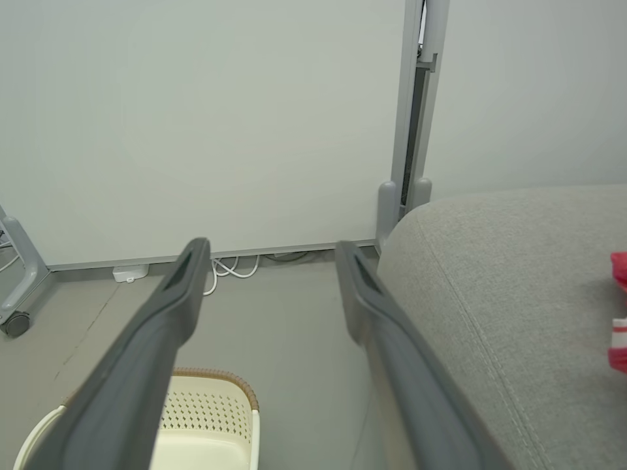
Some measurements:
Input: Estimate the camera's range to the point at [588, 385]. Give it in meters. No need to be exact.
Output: Its depth is about 0.23 m.
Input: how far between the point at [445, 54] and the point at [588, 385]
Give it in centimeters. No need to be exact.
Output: About 59 cm.
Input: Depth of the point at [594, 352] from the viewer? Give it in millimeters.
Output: Maybe 243 mm.
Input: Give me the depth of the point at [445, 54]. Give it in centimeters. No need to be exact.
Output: It's roughly 62 cm from the lens.
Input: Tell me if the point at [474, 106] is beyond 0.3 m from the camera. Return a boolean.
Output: true
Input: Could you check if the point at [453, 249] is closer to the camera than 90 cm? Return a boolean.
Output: true
